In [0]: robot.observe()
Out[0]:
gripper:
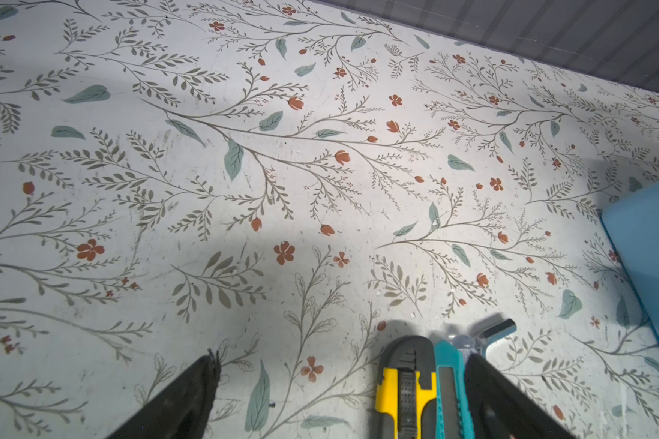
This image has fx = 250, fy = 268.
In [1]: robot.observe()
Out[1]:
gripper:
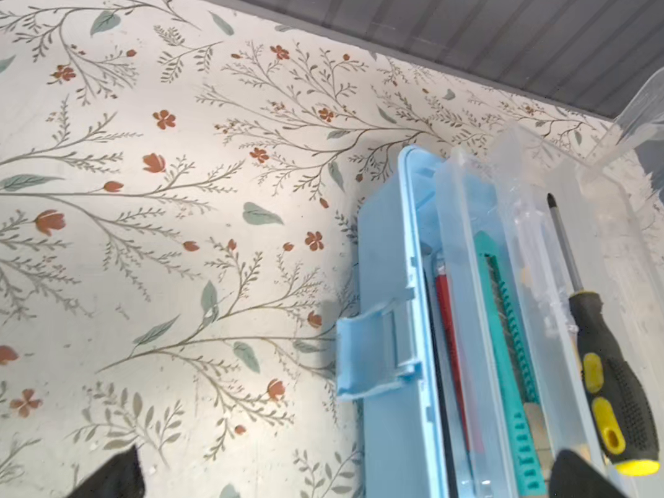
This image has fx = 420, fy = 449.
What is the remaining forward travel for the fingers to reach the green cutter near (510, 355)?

About 12.5 centimeters

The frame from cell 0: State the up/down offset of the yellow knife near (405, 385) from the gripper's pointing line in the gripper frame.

7.4 centimeters down

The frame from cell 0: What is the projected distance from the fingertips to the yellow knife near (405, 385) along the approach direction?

About 4.2 centimeters

